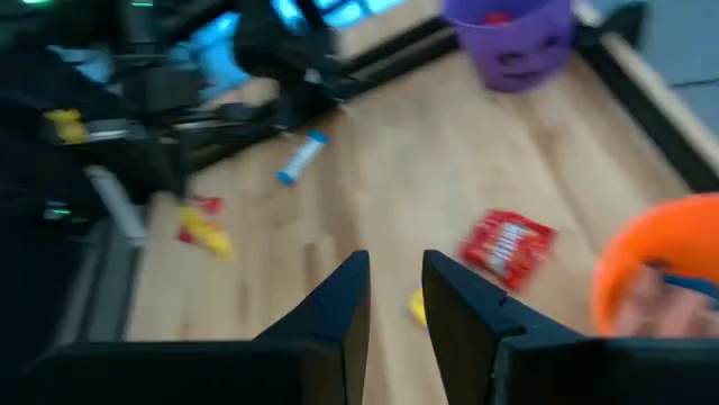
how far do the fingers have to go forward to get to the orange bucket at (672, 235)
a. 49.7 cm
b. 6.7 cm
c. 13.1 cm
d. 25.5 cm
c. 13.1 cm
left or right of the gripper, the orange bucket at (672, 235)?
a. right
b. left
a. right
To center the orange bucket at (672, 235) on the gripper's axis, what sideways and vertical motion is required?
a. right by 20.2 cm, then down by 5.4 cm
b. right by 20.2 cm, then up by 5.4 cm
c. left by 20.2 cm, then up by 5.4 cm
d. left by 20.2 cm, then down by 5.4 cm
a. right by 20.2 cm, then down by 5.4 cm
